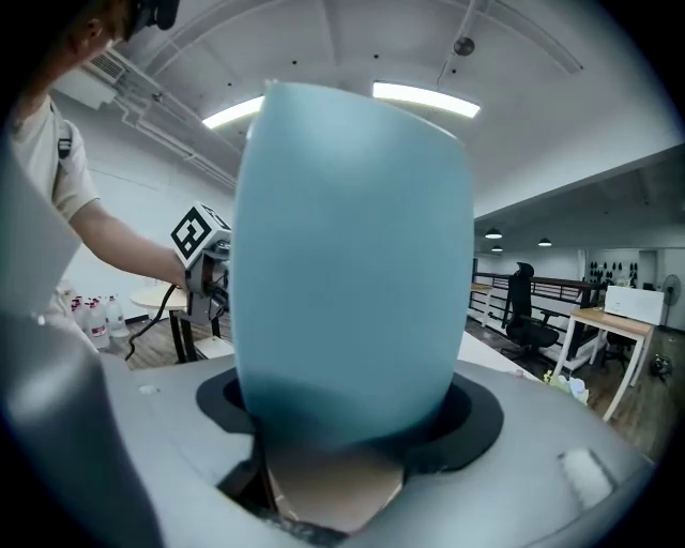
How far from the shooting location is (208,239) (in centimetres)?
16.1

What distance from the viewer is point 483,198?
2477 mm

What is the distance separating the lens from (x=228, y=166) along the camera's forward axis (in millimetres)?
2915

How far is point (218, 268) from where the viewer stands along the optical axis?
178mm

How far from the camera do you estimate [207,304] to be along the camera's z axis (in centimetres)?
18.1

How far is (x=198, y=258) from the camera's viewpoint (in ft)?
0.535

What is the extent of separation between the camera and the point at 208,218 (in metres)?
0.168

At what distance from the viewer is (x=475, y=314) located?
2.919m

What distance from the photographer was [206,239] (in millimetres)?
161
